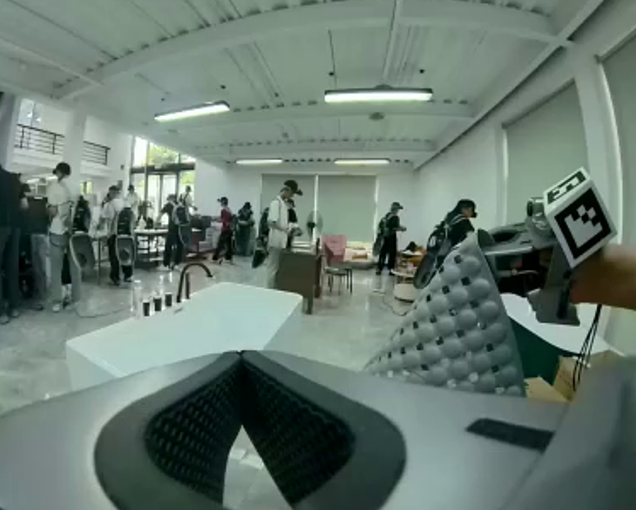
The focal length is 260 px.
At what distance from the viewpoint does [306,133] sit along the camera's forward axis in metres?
4.663

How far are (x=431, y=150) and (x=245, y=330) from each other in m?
5.177

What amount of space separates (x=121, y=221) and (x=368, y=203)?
4.738 metres

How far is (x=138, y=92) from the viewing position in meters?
2.466

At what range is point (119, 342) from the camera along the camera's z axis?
2.997ft

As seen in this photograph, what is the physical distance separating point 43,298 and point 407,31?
4868mm

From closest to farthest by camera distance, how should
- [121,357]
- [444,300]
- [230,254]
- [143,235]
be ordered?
[444,300], [121,357], [143,235], [230,254]

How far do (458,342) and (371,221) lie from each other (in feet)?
18.102

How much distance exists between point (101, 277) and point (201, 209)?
2.443 m

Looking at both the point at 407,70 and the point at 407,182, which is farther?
the point at 407,182

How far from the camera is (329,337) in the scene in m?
2.785

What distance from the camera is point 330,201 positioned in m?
5.620

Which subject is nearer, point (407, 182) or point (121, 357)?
point (121, 357)

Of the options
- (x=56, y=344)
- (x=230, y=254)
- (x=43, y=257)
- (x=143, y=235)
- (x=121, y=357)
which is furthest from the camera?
(x=230, y=254)

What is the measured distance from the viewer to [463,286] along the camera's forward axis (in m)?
0.302

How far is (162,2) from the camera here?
1216 millimetres

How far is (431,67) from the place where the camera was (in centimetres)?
254.2

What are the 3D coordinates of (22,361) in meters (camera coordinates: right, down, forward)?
(-2.024, 0.880, 1.012)

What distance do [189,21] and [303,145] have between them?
3.556 m

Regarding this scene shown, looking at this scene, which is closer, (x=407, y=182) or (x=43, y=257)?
(x=43, y=257)

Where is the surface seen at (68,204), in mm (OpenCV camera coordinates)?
(-2622, -511, 1872)

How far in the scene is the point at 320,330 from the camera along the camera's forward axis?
9.612 feet

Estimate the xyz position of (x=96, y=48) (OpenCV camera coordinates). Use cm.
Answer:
(-205.1, -210.9, 143.7)
